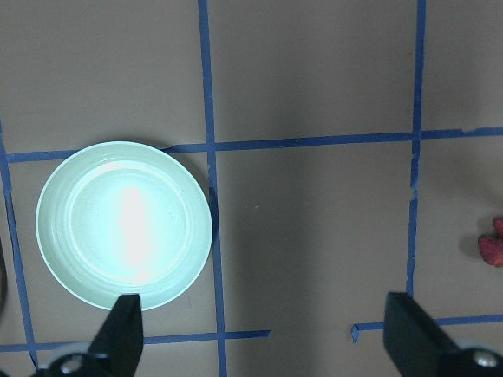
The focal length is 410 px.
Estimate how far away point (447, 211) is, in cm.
49.1
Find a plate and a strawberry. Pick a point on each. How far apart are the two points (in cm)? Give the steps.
Plate: pixel (123, 217), depth ≈ 47.3 cm
Strawberry: pixel (491, 247), depth ≈ 48.1 cm
Offset across the image ≈ 43.6 cm
Depth offset = 48.1 - 47.3 = 0.8 cm
Total distance = sqrt(offset across the image^2 + depth offset^2) = sqrt(43.6^2 + 0.8^2) = 43.6 cm
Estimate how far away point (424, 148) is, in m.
0.475
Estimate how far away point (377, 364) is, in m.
0.529
